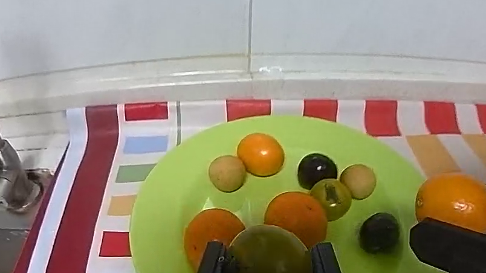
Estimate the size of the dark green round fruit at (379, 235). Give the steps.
Real size: about 2.7 cm
Edges: (379, 212), (379, 253)
Size in pixels = 253 - 212 = 41 px
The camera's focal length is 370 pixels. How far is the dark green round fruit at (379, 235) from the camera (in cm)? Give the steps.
Depth = focal length * real size / size in pixels = 370 * 2.7 / 41 = 24.4 cm
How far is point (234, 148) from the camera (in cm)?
30.3
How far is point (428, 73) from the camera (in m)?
0.368
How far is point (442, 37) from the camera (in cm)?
34.5
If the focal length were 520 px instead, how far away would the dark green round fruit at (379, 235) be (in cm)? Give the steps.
Depth = focal length * real size / size in pixels = 520 * 2.7 / 41 = 34.2 cm
